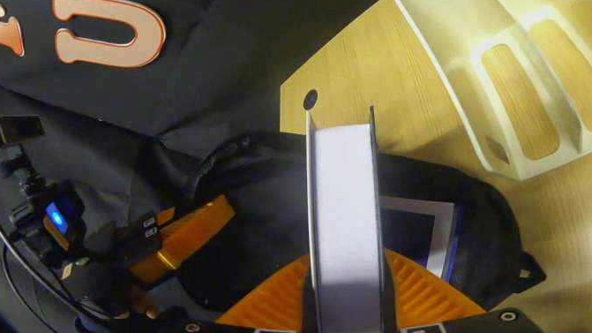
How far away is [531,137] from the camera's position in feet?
0.84

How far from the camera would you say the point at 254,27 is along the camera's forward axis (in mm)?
572

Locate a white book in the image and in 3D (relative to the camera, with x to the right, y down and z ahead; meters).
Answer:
(344,208), at (0.021, 0.022, 0.125)

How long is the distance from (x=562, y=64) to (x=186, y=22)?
68.2 centimetres

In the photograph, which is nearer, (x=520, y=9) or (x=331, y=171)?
(x=331, y=171)

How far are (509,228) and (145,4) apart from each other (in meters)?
0.72

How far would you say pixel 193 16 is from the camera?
50.0 cm

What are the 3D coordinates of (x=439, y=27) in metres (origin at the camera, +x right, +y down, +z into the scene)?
(0.173, -0.191, 0.279)

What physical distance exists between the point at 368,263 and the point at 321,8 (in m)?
0.60

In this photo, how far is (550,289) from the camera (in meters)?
0.20

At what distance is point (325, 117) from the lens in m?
0.62

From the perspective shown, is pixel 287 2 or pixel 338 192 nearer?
pixel 338 192

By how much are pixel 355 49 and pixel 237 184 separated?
0.47 m

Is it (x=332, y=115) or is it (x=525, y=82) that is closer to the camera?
(x=525, y=82)

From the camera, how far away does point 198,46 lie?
0.61 m

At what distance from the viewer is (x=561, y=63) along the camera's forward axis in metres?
0.21

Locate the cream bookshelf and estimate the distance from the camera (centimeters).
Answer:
(565, 41), 20.2 centimeters

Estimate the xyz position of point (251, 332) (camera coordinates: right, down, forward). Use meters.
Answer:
(-0.016, 0.058, 0.073)

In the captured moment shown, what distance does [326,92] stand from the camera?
0.63 m
